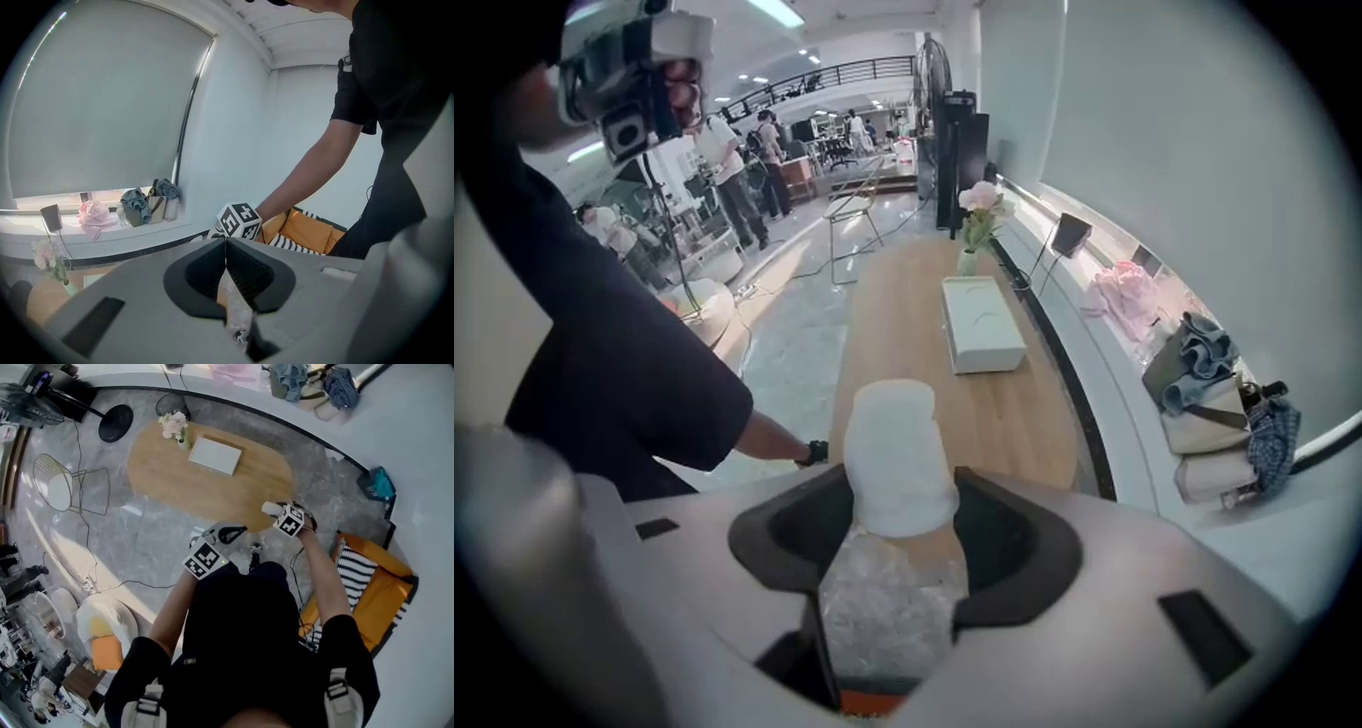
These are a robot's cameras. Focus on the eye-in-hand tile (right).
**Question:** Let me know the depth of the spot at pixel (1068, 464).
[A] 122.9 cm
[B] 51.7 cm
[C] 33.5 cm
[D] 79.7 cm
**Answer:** C

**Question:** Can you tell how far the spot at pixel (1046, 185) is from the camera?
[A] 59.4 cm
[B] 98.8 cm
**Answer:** B

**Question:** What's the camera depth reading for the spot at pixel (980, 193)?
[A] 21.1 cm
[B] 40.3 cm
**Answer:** B

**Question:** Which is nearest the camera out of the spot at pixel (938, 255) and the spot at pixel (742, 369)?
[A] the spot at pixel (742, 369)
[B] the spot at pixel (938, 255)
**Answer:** B

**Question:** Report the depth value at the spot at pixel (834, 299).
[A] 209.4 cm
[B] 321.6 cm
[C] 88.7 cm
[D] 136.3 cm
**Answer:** D

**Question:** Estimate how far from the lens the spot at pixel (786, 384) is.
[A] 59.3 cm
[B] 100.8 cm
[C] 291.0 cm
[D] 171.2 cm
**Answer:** B

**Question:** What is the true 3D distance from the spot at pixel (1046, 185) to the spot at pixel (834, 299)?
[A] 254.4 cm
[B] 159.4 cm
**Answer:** B

